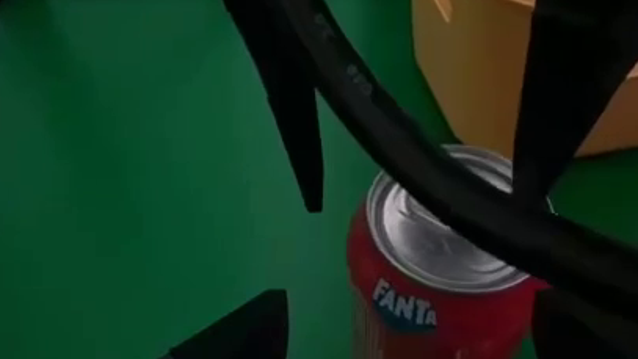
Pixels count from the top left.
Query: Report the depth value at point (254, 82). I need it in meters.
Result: About 0.389 m.
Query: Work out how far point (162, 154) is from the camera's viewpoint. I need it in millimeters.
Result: About 342 mm.
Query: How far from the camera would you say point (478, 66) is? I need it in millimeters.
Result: About 270 mm.
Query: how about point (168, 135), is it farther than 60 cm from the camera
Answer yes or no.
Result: No.
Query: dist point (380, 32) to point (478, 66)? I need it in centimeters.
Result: About 17.1 cm.
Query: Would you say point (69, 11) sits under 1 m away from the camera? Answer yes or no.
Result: Yes.
